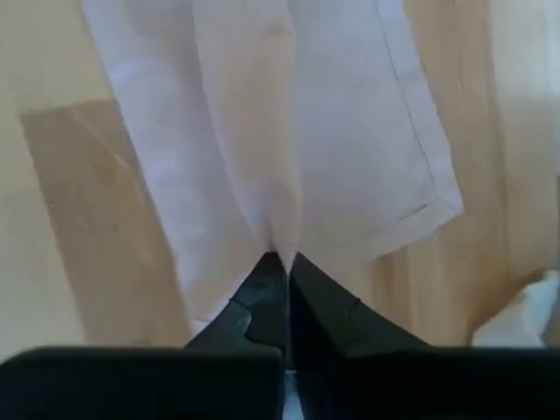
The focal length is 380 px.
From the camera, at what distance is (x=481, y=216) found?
21.3cm

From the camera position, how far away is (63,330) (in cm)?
14.1

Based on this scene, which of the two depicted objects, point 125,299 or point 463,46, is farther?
point 463,46

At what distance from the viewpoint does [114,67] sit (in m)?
0.139

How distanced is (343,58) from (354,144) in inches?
1.50

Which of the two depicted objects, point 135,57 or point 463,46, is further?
point 463,46

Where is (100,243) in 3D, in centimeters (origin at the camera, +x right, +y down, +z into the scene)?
(-7.1, 1.3, 14.3)

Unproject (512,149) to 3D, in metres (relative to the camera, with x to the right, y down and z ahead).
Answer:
(0.127, -0.033, 0.216)

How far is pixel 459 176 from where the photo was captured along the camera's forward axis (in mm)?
204

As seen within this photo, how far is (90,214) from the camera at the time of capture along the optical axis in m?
0.141

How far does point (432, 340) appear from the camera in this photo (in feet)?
0.684

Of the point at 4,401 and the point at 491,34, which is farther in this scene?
the point at 491,34

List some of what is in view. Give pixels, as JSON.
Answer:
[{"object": "towel", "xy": [278, 228]}]

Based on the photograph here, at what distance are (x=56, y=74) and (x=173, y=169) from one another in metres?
0.055

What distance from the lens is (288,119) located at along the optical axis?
0.529 feet

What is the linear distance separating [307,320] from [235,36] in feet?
0.386

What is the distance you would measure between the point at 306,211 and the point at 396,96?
0.233ft

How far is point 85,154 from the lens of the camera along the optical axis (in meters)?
0.139
